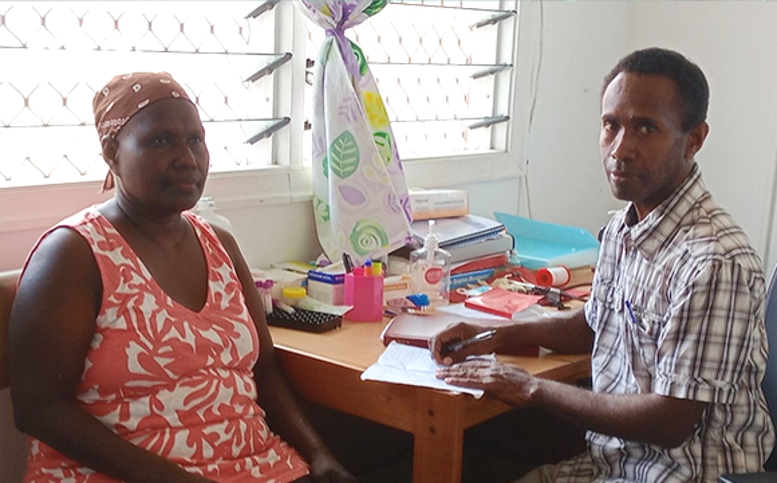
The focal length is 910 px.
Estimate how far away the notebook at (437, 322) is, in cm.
186.2
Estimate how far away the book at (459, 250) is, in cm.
236.7
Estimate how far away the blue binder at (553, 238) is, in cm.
265.4
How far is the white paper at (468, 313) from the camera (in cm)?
206.8
